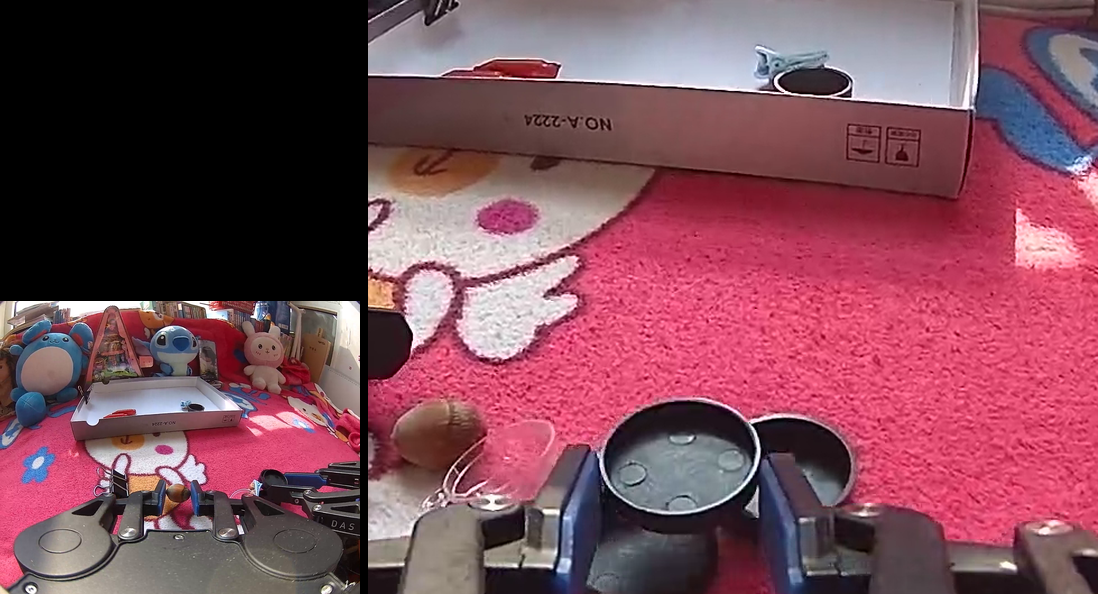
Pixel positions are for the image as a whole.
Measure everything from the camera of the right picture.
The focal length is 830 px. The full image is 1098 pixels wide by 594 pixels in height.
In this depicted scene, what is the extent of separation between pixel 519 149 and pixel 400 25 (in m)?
0.158

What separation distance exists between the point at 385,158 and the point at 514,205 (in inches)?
3.27

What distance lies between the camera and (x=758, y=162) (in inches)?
11.97

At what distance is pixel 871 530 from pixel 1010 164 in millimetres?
250

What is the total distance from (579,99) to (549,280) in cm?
8.1

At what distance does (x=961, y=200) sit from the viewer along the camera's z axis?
0.968ft

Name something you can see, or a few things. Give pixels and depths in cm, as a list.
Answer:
- black lid (680, 458): 15.7 cm

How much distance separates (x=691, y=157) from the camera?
31.0 cm

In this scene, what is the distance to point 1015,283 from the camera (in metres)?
0.254

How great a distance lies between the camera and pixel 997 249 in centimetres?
26.9

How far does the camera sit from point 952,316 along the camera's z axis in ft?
0.803

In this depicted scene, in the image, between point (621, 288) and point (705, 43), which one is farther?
point (705, 43)

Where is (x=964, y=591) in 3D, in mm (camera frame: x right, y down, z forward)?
(26, 33, 87)

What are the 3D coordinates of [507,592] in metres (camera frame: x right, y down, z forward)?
(-0.026, 0.035, 0.092)

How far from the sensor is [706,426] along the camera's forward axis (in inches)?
6.34

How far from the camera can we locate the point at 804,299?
0.835 feet

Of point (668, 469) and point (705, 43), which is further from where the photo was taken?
point (705, 43)

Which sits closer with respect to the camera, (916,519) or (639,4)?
(916,519)
